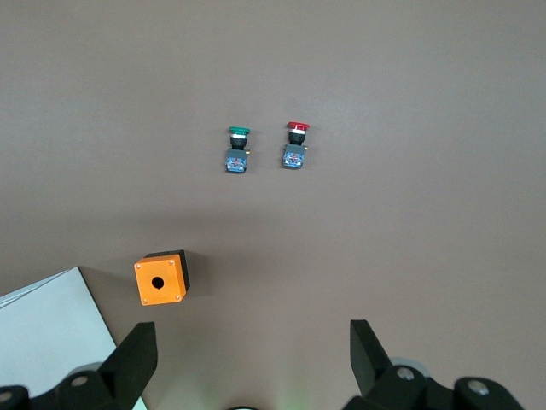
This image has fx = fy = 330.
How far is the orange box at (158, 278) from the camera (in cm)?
55.6
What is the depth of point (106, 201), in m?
0.62
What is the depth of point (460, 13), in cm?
56.2
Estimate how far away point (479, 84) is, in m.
0.58
